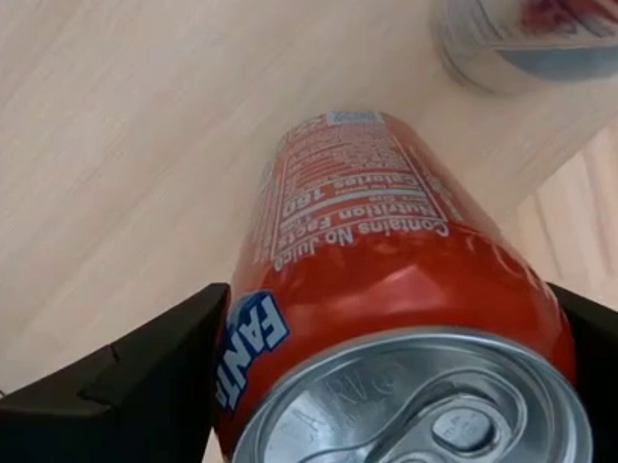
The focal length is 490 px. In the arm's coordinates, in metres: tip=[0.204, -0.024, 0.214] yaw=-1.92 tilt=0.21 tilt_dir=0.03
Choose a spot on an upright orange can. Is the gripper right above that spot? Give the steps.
Upright orange can: at (383, 275)
Going straight down, the gripper lands at: (388, 300)
Error right in the picture ≈ -0.002 m
Error up in the picture ≈ 0.016 m
Picture right, in the arm's axes = (cos(yaw), sin(yaw)) = (cos(-1.92), sin(-1.92)) = (-0.342, -0.940)
Picture up, in the arm's axes = (-sin(yaw), cos(yaw)) = (0.940, -0.342)
Move = error right × picture right + error up × picture up = -0.002 × (-0.342, -0.940) + 0.016 × (0.940, -0.342) = (0.016, -0.004) m
Target = tip + move = (0.204, -0.024) + (0.016, -0.004) = (0.220, -0.028) m
Length of the move = √(0.016² + (-0.004)²) = 0.016 m
Lined up (within 0.02 m)? 0.016 < 0.02, so yes
